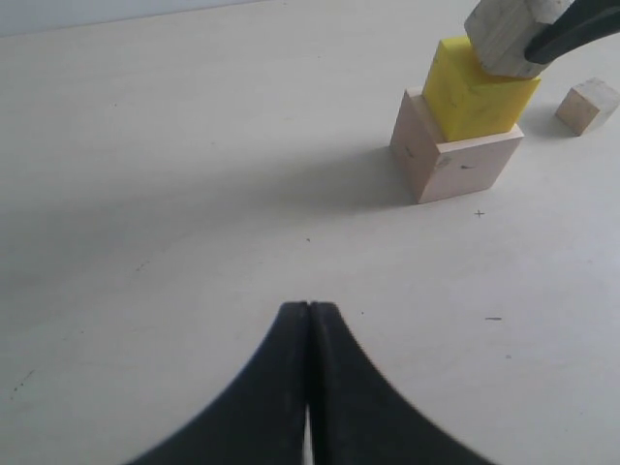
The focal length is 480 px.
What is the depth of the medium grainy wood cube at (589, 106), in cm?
51.1
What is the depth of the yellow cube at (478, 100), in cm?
40.2
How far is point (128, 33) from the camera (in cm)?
59.2
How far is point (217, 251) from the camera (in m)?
0.431
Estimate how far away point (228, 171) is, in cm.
48.0
